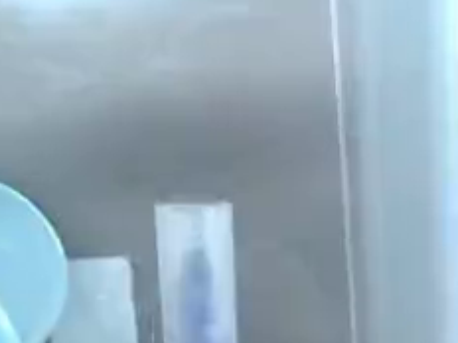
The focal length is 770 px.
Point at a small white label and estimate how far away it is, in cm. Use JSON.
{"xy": [97, 314], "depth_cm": 31.3}
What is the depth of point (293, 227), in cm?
30.9
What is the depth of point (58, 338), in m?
0.315
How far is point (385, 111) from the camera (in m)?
0.298
